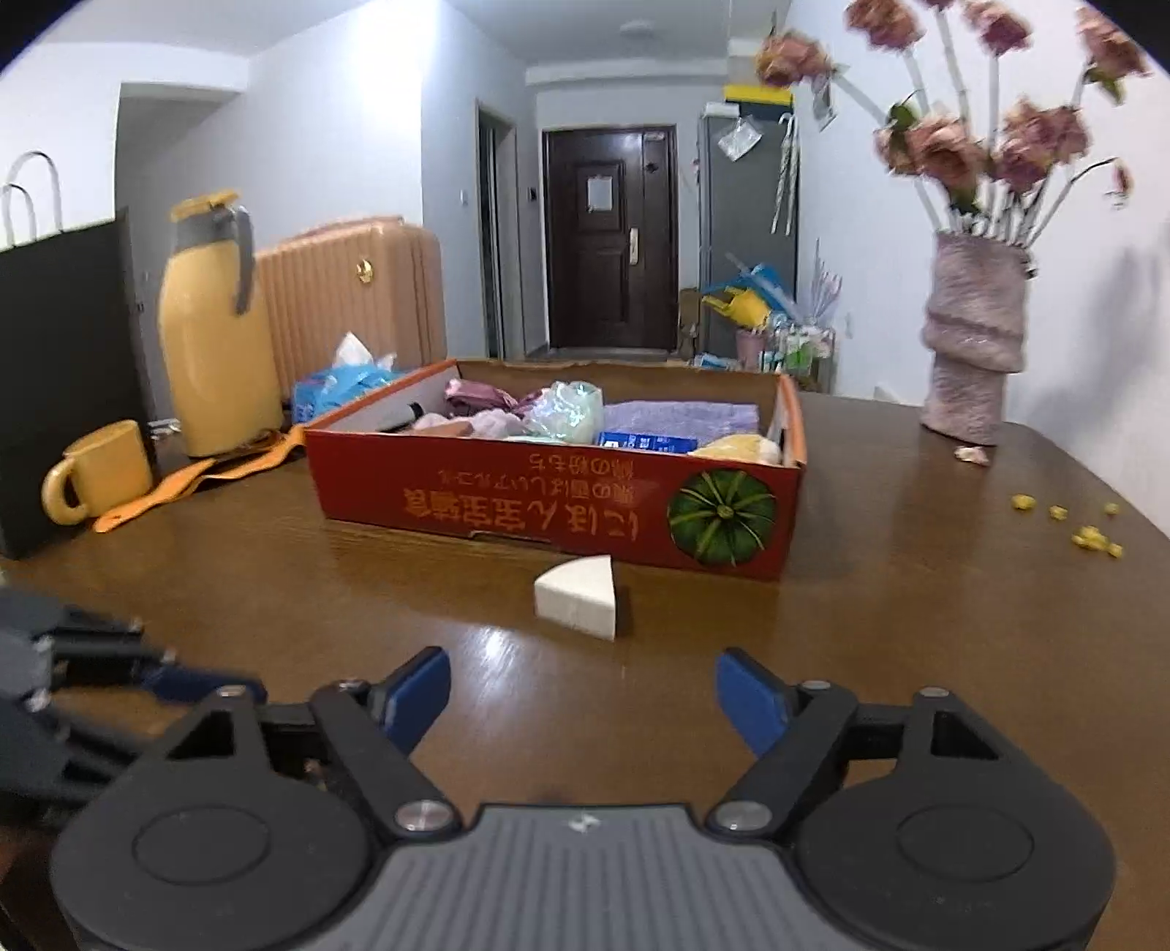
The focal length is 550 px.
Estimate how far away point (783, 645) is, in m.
0.245
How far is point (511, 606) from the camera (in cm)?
28.0
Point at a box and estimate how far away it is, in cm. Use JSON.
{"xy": [555, 502], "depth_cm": 30.5}
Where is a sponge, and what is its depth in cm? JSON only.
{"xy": [577, 597], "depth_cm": 25.6}
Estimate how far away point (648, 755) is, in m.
0.194
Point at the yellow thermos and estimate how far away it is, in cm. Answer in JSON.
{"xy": [213, 322], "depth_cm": 46.7}
